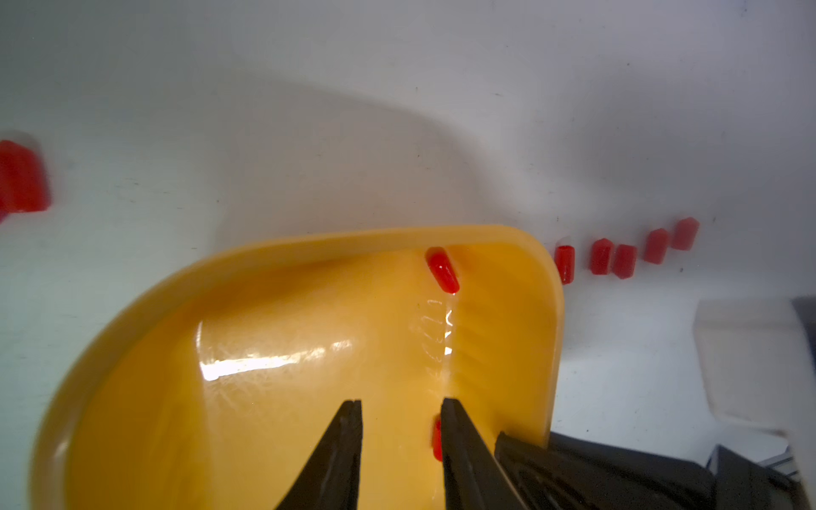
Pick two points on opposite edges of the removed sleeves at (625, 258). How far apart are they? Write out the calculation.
Actual span: about 2.3 cm
Opposite edges: (621, 278), (628, 245)
Span in the image = sqrt((628 - 621)^2 + (278 - 245)^2) = 34 px
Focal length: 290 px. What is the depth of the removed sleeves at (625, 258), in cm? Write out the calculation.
Depth = focal length * actual span / span in the image = 290 * 2.3 / 34 = 19.6 cm
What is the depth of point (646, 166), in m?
0.20
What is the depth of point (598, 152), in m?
0.19
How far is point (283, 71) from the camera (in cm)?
12.9
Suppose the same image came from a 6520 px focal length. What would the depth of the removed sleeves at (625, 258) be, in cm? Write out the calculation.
Depth = focal length * actual span / span in the image = 6520 * 2.3 / 34 = 441.1 cm
